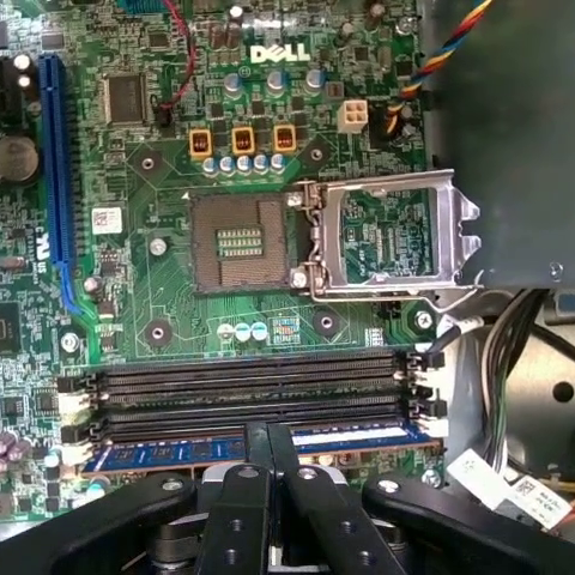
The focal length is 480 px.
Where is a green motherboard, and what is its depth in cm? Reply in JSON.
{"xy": [150, 301], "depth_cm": 21.0}
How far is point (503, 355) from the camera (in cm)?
21.0
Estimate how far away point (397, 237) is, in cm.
21.4
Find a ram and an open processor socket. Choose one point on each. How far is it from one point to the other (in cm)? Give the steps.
Ram: at (358, 435), depth ≈ 19.3 cm
Open processor socket: at (238, 246), depth ≈ 21.1 cm
Offset across the image ≈ 9.3 cm
Depth offset = 21.1 − 19.3 = 1.8 cm
Distance = √(offset across the image² + depth offset²) = √(9.3² + 1.8²) = 9.5 cm
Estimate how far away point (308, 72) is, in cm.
20.9
